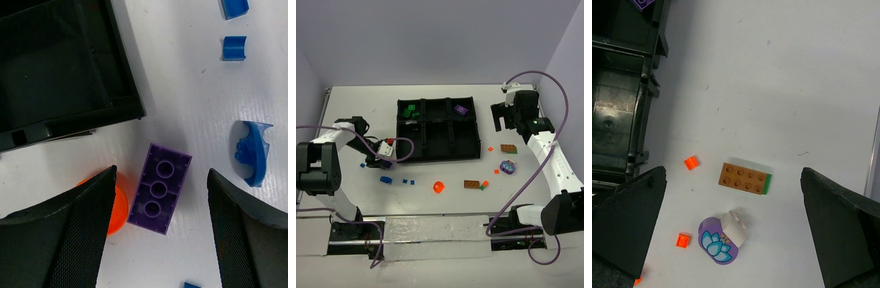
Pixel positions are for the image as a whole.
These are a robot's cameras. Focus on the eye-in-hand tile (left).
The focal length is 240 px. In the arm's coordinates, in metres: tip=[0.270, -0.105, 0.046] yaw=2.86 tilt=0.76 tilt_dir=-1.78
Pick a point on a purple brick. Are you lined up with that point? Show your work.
Purple brick: pixel (158, 188)
Going straight down, the gripper lands at: (164, 165)
Offset right in the picture ≈ -0.005 m
Offset up in the picture ≈ -0.017 m
Picture right, in the arm's axes = (cos(yaw), sin(yaw)) = (cos(2.86), sin(2.86)) = (-0.961, 0.278)
Picture up, in the arm's axes = (-sin(yaw), cos(yaw)) = (-0.278, -0.961)
Move = offset right · picture right + offset up · picture up = -0.005 · (-0.961, 0.278) + (-0.017) · (-0.278, -0.961) = (0.010, 0.015) m
New position = tip + move = (0.270, -0.105) + (0.010, 0.015) = (0.280, -0.090) m
Length of the move = √(0.010² + 0.015²) = 0.018 m
Lined up (within 0.02 m)? 0.018 < 0.02, so yes
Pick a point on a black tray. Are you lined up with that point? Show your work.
Black tray: pixel (123, 102)
Going straight down, the gripper lands at: (164, 165)
Offset right in the picture ≈ -0.024 m
Offset up in the picture ≈ 0.044 m
Picture right, in the arm's axes = (cos(yaw), sin(yaw)) = (cos(2.86), sin(2.86)) = (-0.961, 0.278)
Picture up, in the arm's axes = (-sin(yaw), cos(yaw)) = (-0.278, -0.961)
Move = offset right · picture right + offset up · picture up = -0.024 · (-0.961, 0.278) + 0.044 · (-0.278, -0.961) = (0.011, -0.049) m
New position = tip + move = (0.270, -0.105) + (0.011, -0.049) = (0.281, -0.154) m
Length of the move = √(0.011² + (-0.049)²) = 0.050 m
Lined up (within 0.02 m)? 0.050 ≥ 0.02, so no
